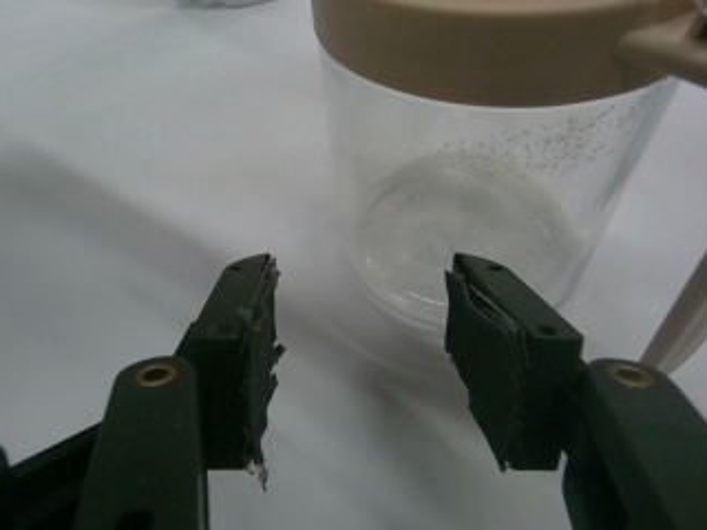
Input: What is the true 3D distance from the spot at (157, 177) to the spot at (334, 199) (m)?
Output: 0.077 meters
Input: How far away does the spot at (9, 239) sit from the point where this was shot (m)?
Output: 0.178 meters
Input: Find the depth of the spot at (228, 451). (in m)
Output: 0.074 meters
